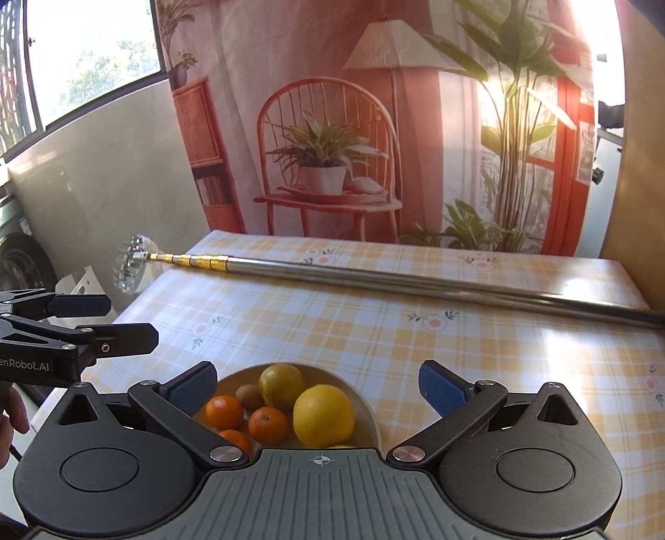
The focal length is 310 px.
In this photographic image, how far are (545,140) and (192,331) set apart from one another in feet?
2.626

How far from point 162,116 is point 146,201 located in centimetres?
39.0

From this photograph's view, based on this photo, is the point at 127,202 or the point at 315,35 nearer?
the point at 315,35

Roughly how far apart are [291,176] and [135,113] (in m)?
0.822

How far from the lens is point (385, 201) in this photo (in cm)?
80.4

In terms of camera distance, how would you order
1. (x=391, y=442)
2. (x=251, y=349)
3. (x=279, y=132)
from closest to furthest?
(x=391, y=442) < (x=251, y=349) < (x=279, y=132)

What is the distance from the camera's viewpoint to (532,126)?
0.496 m

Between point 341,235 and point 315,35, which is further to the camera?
point 341,235

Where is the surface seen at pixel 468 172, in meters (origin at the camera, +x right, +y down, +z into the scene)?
(0.359, -0.285, 0.649)

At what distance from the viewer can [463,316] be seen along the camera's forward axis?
1.235 ft

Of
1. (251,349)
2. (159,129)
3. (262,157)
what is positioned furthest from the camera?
(159,129)

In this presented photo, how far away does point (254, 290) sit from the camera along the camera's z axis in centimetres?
49.1

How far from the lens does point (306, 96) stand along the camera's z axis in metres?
0.697

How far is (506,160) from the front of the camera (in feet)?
1.901

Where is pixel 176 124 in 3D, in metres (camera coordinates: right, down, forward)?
(-0.599, -0.708, 1.090)

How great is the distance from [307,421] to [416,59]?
72.5 cm

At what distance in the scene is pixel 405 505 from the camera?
0.143ft

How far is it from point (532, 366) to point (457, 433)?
31.5 cm

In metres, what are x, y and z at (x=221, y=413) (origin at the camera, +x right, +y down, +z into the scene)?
(-0.093, 0.119, 0.277)

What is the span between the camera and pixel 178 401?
93mm

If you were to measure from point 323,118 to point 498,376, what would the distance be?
2.340ft

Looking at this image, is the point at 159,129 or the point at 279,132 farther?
the point at 159,129

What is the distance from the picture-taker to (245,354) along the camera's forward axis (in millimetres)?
383
